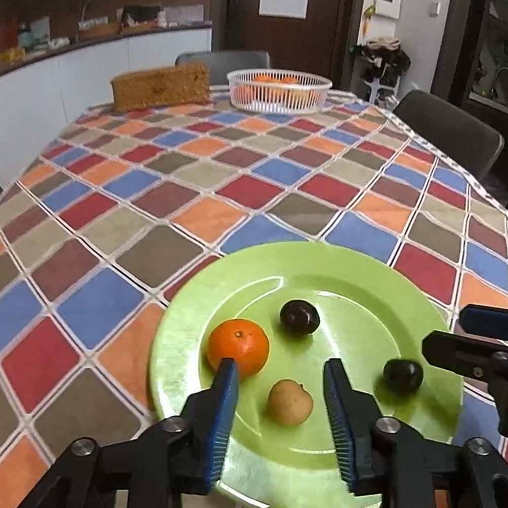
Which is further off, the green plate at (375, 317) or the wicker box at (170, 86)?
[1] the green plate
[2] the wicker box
[2]
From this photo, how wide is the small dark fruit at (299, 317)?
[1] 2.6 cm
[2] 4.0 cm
[1]
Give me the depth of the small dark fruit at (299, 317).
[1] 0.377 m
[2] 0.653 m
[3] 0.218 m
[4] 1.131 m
[3]
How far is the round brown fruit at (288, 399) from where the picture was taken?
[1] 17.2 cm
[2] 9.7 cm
[1]
